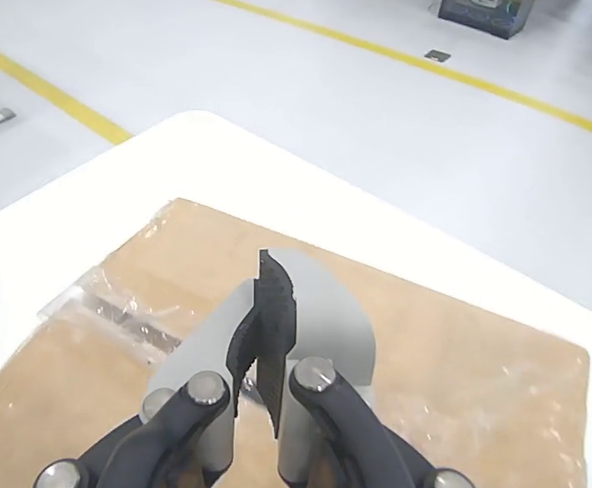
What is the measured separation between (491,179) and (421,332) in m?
1.565

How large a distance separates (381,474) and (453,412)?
0.554 feet

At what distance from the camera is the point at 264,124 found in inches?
71.07

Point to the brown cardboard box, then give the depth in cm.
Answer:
(455,392), 22.1 cm

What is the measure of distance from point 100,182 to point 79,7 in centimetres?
274.9

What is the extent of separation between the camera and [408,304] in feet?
0.871

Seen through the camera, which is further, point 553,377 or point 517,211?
point 517,211

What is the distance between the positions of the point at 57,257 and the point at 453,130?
1.741 meters

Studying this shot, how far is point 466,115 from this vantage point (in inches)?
75.62

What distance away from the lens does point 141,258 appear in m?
0.280

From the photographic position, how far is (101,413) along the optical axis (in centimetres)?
20.6

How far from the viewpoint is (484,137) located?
181.3cm

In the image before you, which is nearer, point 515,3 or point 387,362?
point 387,362

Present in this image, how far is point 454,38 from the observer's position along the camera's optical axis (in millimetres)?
2485

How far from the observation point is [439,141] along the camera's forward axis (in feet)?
5.836

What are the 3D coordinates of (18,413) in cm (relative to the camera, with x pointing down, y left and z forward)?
(9.5, 15.8, 20.4)

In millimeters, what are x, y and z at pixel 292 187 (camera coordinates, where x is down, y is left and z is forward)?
(-80, 11, 598)

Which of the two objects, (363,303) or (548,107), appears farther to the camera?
(548,107)
